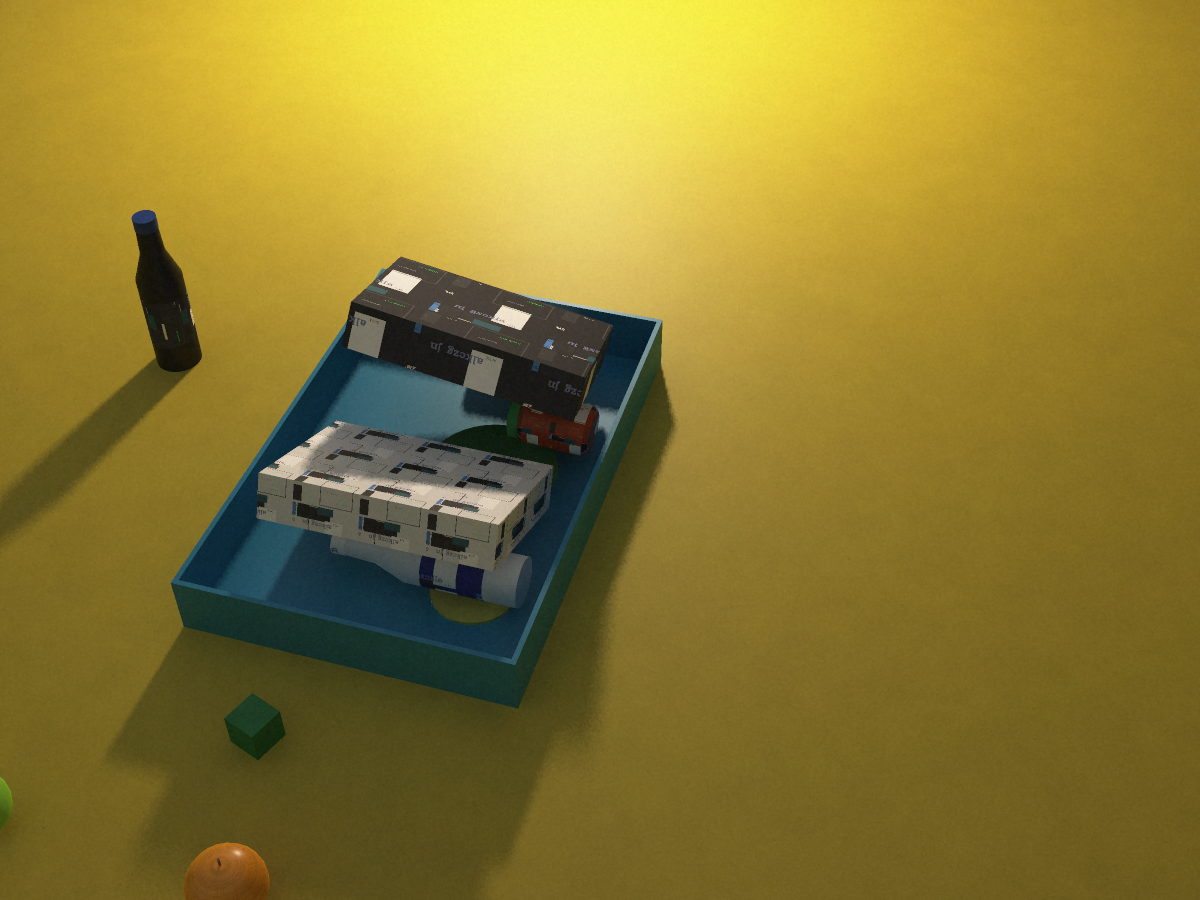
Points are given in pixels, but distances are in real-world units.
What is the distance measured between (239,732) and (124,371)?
0.671 meters

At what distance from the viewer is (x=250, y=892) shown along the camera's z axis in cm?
137.9

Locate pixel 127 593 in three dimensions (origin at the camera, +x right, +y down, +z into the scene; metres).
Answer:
(-0.547, 0.166, 1.718)

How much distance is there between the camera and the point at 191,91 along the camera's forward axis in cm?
253.8

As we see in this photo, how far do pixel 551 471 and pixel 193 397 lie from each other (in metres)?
0.530

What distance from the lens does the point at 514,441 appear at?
1882 millimetres

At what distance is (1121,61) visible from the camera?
8.560 ft

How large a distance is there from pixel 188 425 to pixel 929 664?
980 millimetres

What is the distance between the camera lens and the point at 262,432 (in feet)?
6.288

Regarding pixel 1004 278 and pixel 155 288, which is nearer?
pixel 155 288

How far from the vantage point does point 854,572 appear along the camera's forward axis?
68.53 inches

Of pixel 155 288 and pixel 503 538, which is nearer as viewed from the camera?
pixel 503 538

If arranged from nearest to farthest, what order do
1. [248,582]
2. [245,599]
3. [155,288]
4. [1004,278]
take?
1. [245,599]
2. [248,582]
3. [155,288]
4. [1004,278]

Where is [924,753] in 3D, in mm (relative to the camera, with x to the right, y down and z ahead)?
(340, 318, 1557)

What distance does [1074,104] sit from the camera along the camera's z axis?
98.58 inches

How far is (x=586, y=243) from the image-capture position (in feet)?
7.272

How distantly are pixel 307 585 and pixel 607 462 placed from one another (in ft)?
1.261
